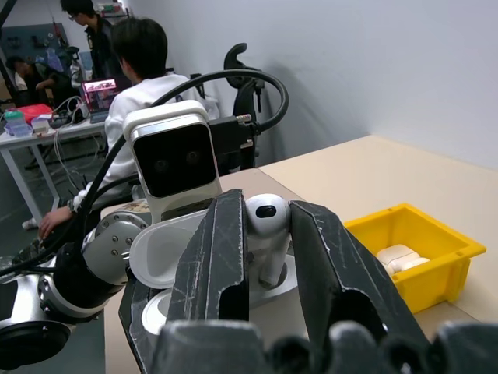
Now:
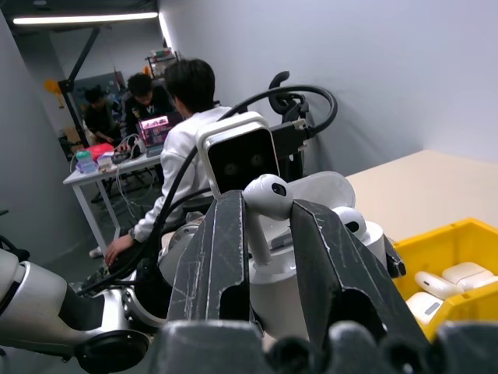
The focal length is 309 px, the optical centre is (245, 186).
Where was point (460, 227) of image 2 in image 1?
[395, 212]
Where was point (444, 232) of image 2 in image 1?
[381, 216]
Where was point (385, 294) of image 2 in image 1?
on the gripper
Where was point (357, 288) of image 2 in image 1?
on the gripper
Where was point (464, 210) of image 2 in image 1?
[401, 195]
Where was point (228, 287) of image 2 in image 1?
on the gripper
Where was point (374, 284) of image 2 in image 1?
on the gripper
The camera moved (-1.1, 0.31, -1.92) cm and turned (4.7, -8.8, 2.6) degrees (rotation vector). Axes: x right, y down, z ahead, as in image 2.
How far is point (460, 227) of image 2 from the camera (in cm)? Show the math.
In image 1: (395, 212)
Lens distortion: small
With the camera's turn undone = (395, 212) rotated by (-4.7, 8.8, -2.6) degrees = (463, 233)
Disparity in y = 233 − 227 = 6 px, too small to triangulate
Depth ≈ 37.9 cm
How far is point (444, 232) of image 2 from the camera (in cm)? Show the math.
In image 1: (381, 216)
Lens distortion: small
With the camera's turn undone = (381, 216) rotated by (-4.7, 8.8, -2.6) degrees = (446, 238)
Disparity in y = 238 − 232 = 6 px, too small to triangulate
Depth ≈ 37.7 cm
